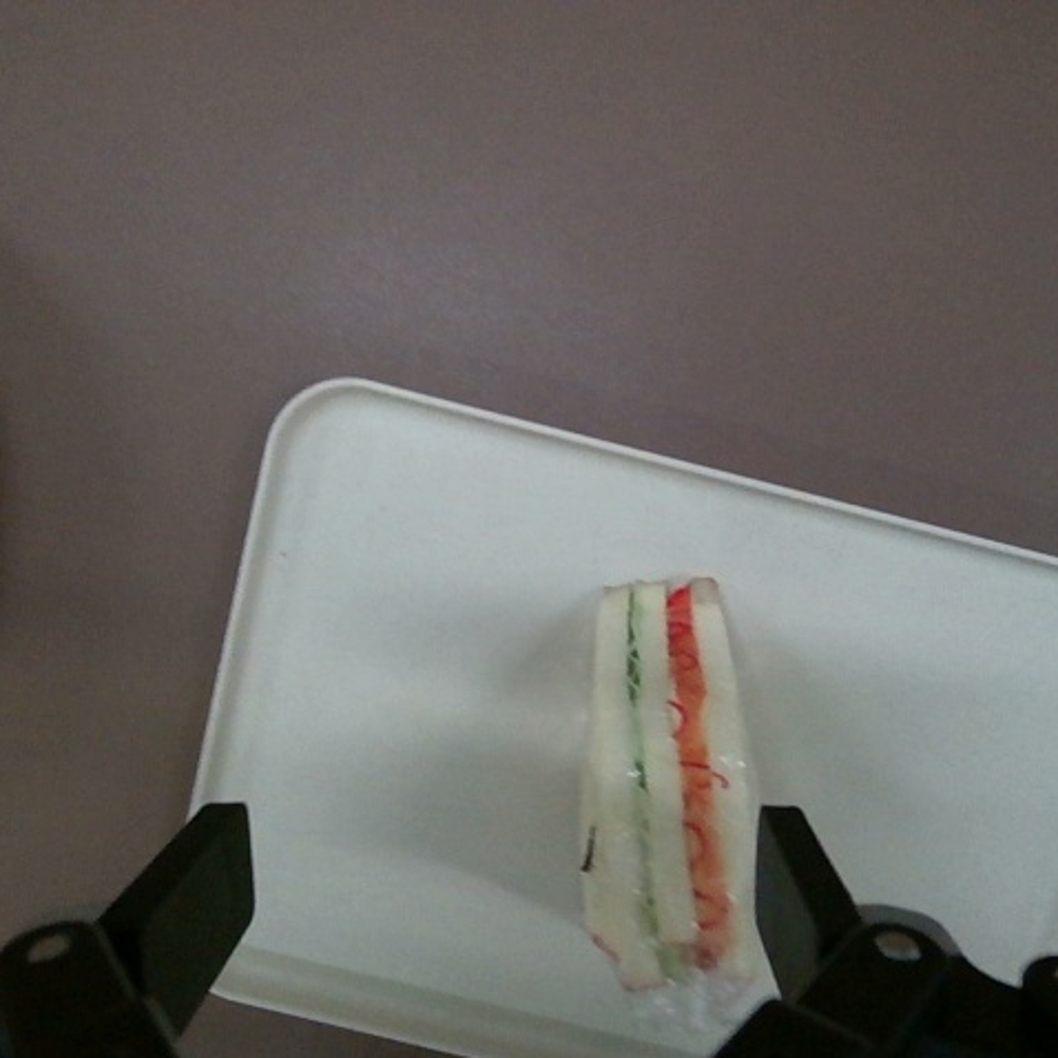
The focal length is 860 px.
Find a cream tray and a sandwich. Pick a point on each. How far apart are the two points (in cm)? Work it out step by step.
Cream tray: pixel (417, 642), depth ≈ 35.3 cm
Sandwich: pixel (667, 782), depth ≈ 28.4 cm
Gap in the image plane ≈ 10.3 cm
Depth gap = 35.3 − 28.4 = 6.9 cm
Distance = √(gap in the image plane² + depth gap²) = √(10.3² + 6.9²) = 12.4 cm
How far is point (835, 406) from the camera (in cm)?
34.3
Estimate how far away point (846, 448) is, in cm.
34.5
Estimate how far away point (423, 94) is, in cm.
33.3
